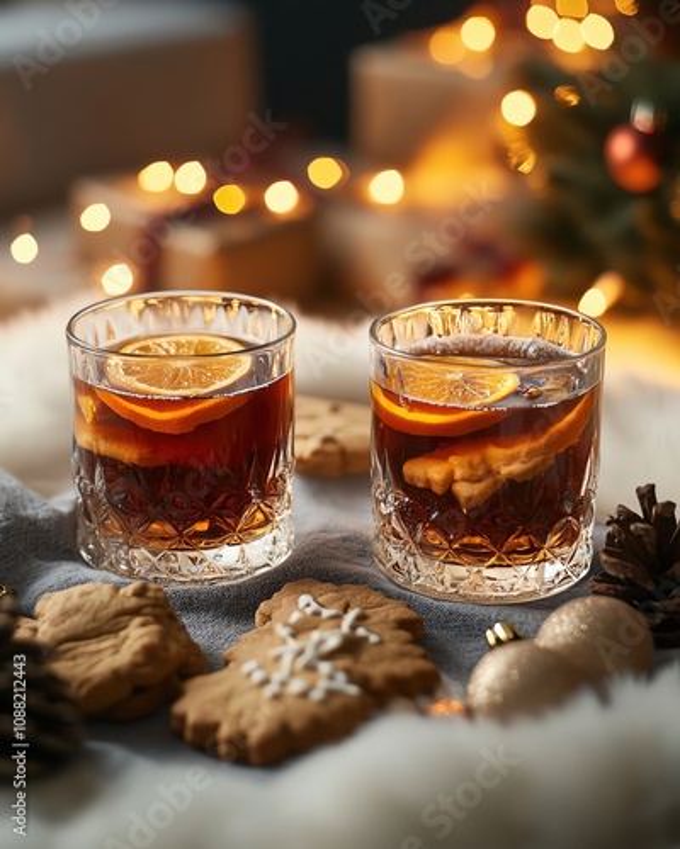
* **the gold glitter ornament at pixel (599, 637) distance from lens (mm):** 610
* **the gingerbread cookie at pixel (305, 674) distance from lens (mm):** 594
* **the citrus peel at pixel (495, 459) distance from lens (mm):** 659
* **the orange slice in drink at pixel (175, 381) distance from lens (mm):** 672
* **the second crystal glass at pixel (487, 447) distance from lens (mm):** 659
